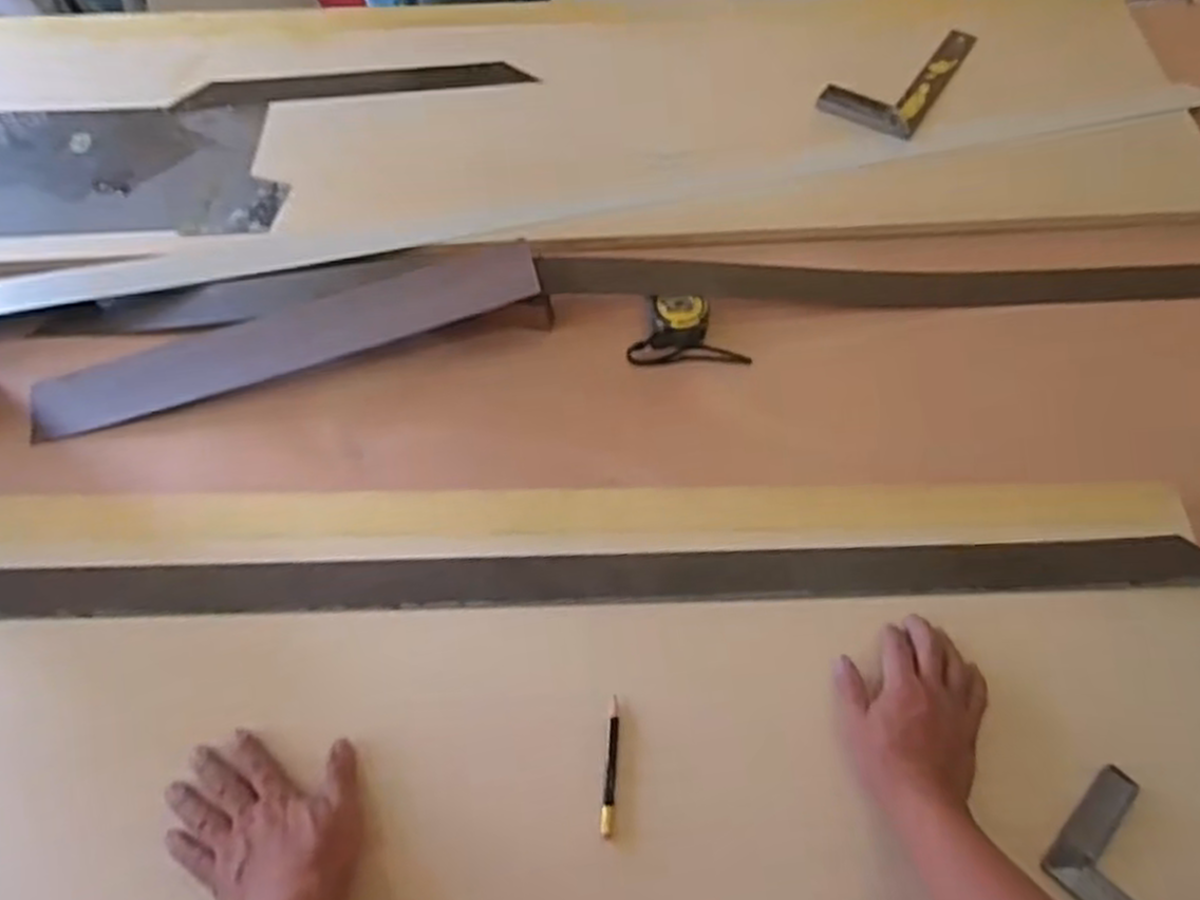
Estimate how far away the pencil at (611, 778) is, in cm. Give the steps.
Edge pixels: (614, 698), (606, 839)
Physical size across the view ~ 10.9 cm
Size in the image = sqrt((614 - 606)**2 + (839 - 698)**2) = 141 px
Focal length ~ 840 px
Distance = focal length * physical size / size in the image = 840 * 10.9 / 141 = 64.9 cm
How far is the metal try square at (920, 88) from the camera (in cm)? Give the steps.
Edge pixels: (816, 107), (975, 38)
Physical size across the view ~ 22.9 cm
Size in the image = sqrt((975 - 816)**2 + (107 - 38)**2) = 173 px
Distance = focal length * physical size / size in the image = 840 * 22.9 / 173 = 111.2 cm
